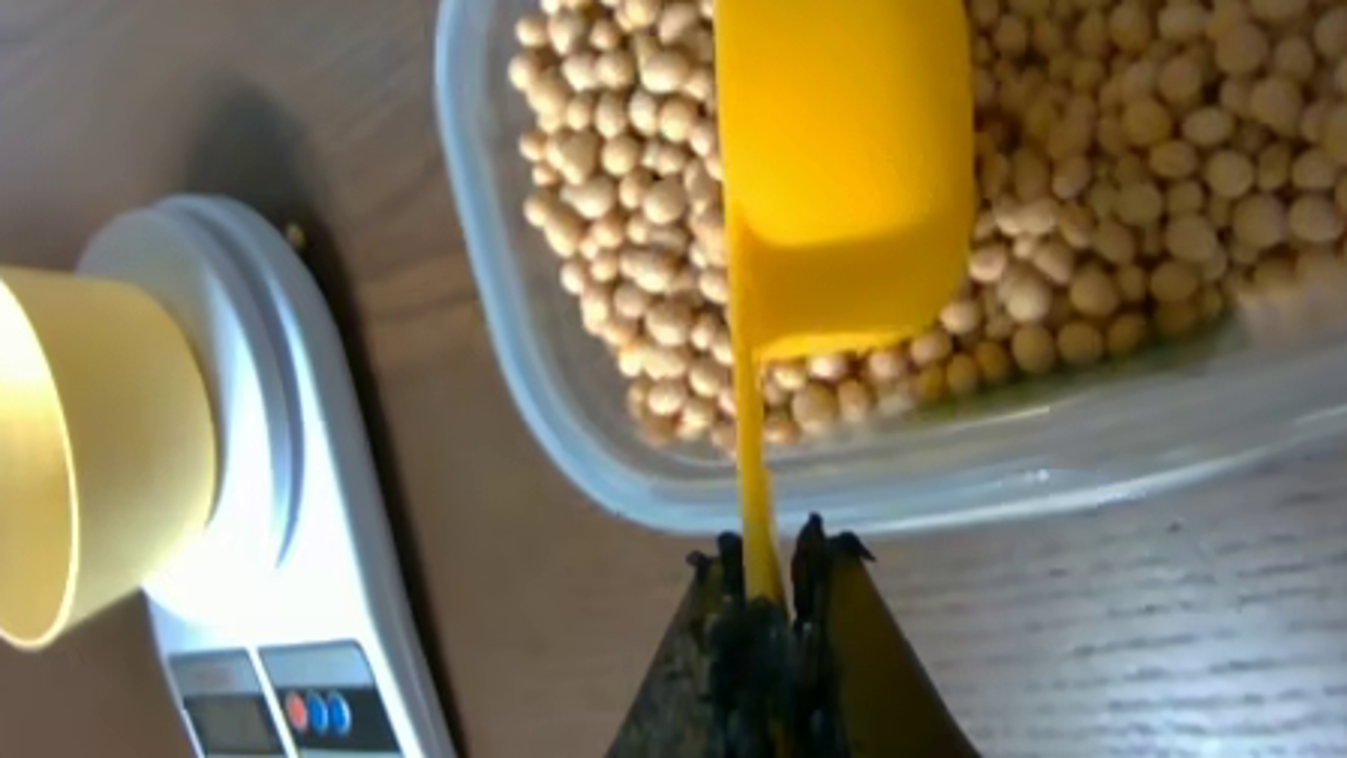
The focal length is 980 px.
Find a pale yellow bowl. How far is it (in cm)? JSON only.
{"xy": [61, 389], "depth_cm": 26.3}
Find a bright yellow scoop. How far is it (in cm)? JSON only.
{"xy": [843, 79], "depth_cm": 11.4}
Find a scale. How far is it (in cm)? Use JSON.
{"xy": [284, 624], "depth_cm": 32.4}
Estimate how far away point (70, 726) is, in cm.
50.3
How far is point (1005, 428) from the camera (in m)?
0.128
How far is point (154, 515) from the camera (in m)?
0.287
